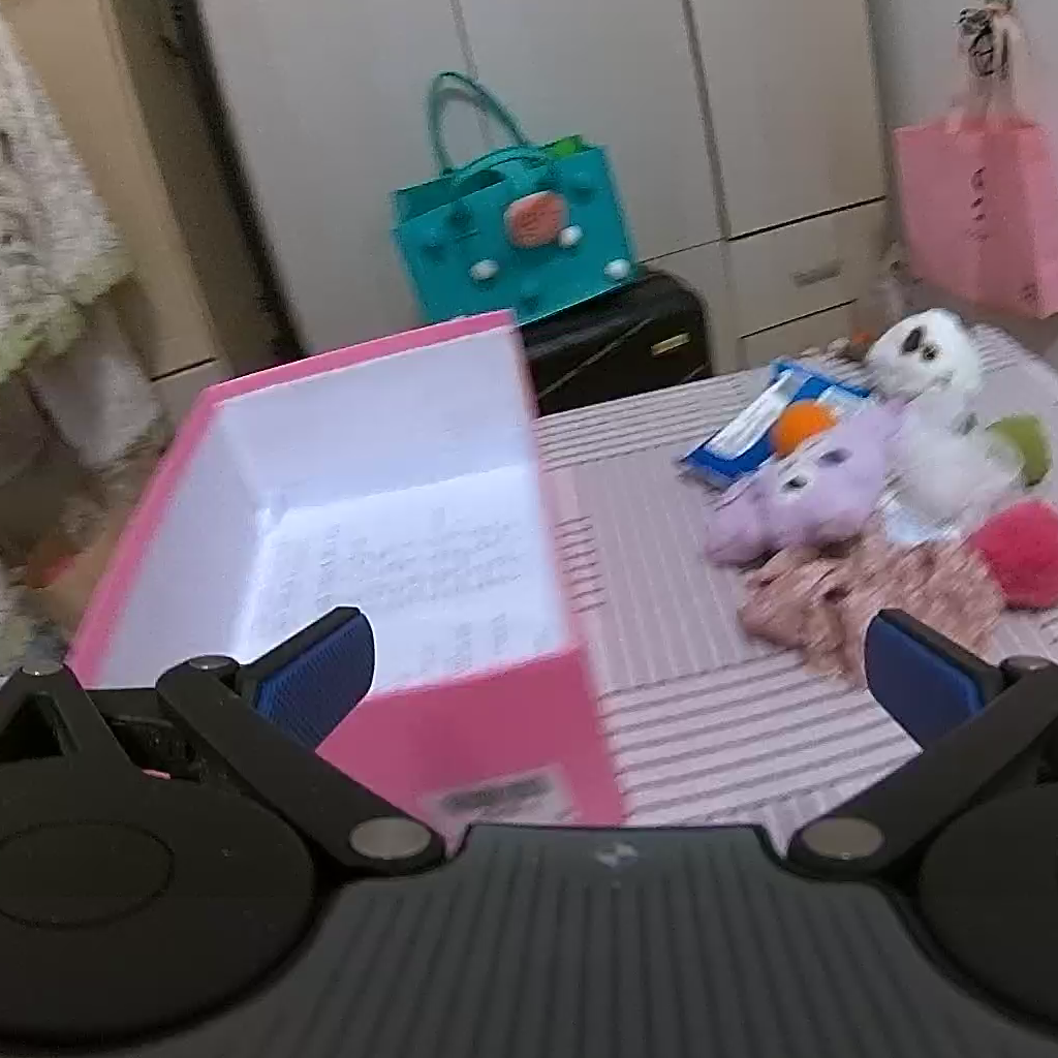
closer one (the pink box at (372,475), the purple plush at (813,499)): the purple plush
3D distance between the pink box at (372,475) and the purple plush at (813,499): 0.28m
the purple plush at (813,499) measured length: 0.10m
